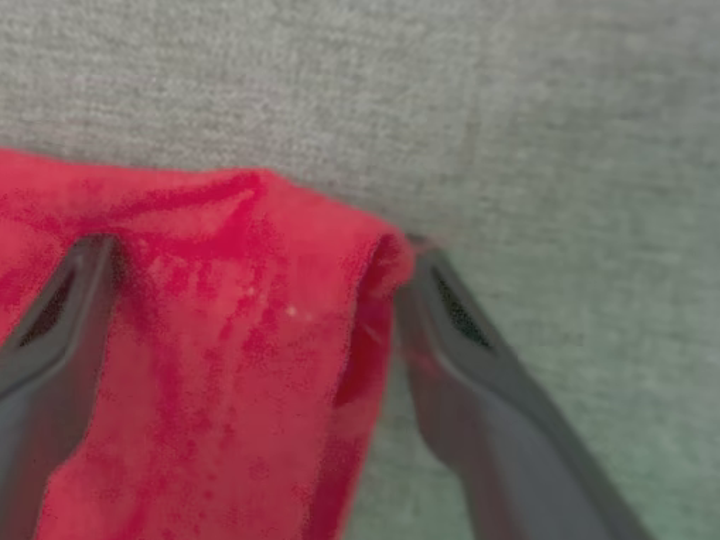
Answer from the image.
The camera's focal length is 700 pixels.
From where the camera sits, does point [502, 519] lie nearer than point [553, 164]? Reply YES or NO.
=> YES
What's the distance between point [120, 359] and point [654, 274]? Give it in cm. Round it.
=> 7
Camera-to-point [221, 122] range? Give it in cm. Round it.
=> 10
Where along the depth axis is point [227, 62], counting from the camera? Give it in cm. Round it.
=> 10
